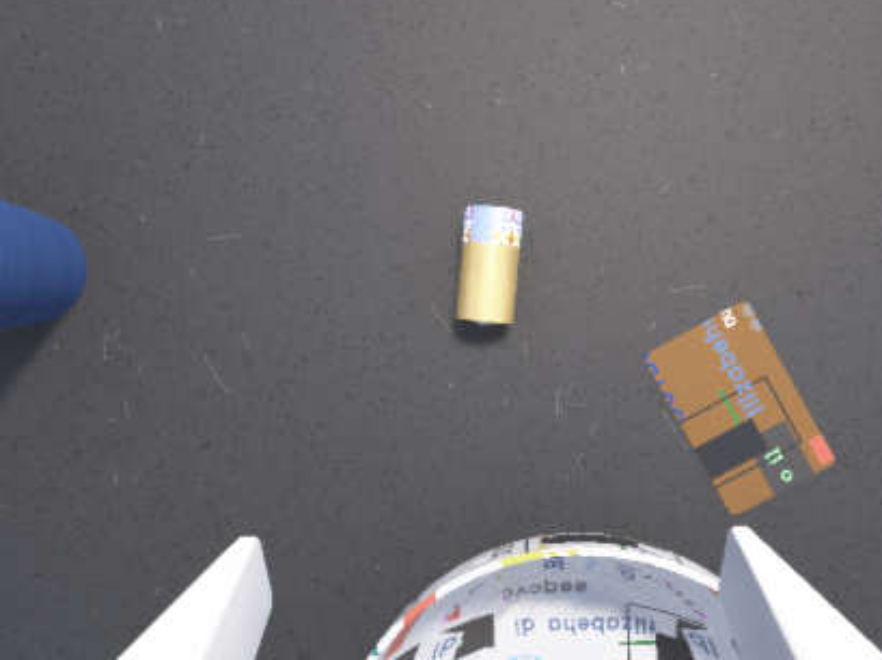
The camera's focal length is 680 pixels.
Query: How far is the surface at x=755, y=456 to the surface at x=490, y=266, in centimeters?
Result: 15.1
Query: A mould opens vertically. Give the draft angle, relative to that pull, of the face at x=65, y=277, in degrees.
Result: 7
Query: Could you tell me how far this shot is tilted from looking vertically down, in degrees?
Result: 8
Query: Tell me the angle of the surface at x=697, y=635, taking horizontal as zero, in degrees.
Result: 49
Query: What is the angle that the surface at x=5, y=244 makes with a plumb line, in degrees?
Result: 7
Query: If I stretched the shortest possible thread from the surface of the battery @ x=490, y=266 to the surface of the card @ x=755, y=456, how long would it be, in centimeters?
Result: 6.4
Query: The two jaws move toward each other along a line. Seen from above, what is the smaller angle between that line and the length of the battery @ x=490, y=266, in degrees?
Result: 84
